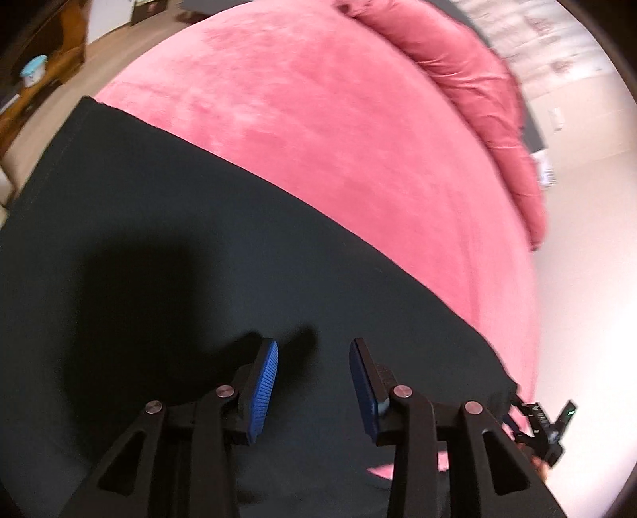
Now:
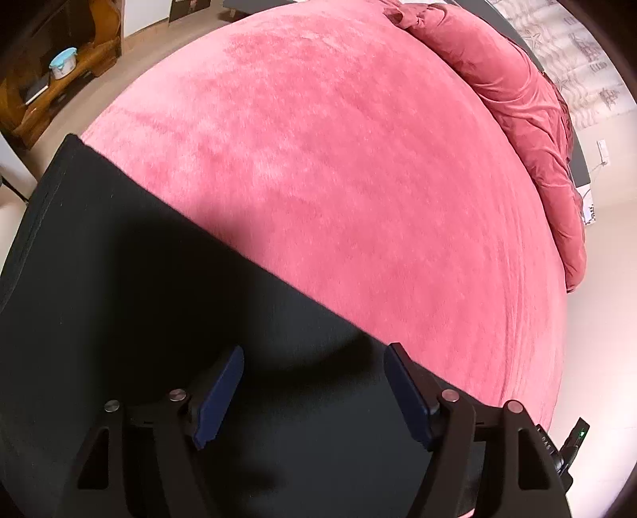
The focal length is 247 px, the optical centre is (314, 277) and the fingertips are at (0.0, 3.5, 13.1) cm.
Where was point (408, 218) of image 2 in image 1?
[355, 151]
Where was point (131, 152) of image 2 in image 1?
[137, 109]
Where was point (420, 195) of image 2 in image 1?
[365, 137]
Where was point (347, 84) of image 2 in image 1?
[301, 62]
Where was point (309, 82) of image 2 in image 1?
[271, 61]
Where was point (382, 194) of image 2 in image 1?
[332, 134]
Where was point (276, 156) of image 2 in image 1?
[249, 109]
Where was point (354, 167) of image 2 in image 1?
[309, 116]
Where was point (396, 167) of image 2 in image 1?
[342, 117]
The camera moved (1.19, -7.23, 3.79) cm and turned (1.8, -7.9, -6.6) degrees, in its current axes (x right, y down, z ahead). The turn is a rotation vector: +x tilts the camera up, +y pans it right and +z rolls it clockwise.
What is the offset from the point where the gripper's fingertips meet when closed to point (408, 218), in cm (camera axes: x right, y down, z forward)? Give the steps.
Same point in image 1: (355, 151)
Lens distortion: too large to triangulate
Depth by eye: about 20.6 cm
Right of the camera: about 8.5 cm
Down from the camera: about -5.3 cm
Offset = (right, down, depth) - fingertips = (8.5, -5.3, 20.6) - (0.0, 3.5, 13.1) = (8.5, -8.8, 7.5) cm
Is that point where the fingertips would close? no
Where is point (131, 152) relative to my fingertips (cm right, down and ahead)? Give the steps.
Same point in image 1: (137, 109)
Lens distortion: too large to triangulate
Depth by eye: about 11.0 cm
Right of the camera: about -11.8 cm
Down from the camera: about -8.1 cm
Offset = (right, down, depth) - fingertips = (-11.8, -8.1, 11.0) - (0.0, 3.5, 13.1) = (-11.8, -11.6, -2.1) cm
Is that point where the fingertips would close? no
